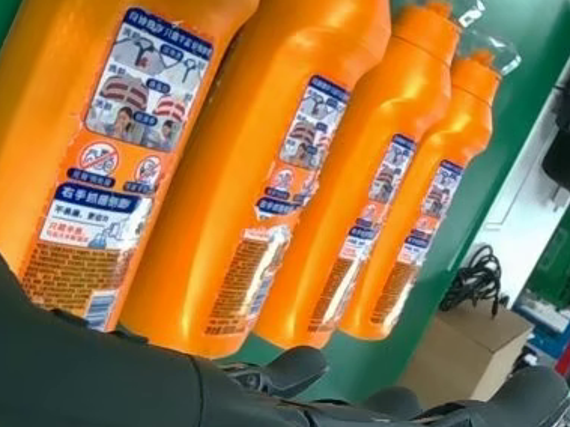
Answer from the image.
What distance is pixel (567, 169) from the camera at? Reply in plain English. The camera sees pixel (567, 169) at a depth of 97.8 centimetres.
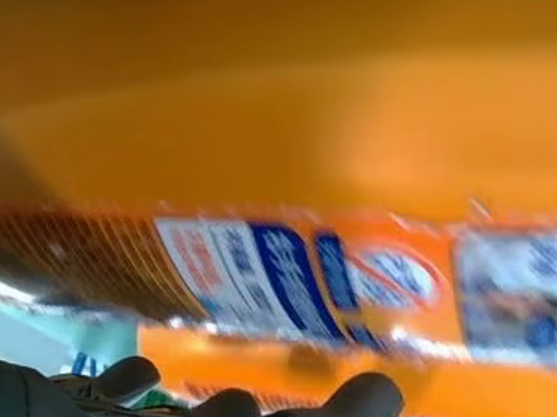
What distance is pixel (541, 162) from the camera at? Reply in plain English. The camera sees pixel (541, 162) at a depth of 7.9 centimetres.
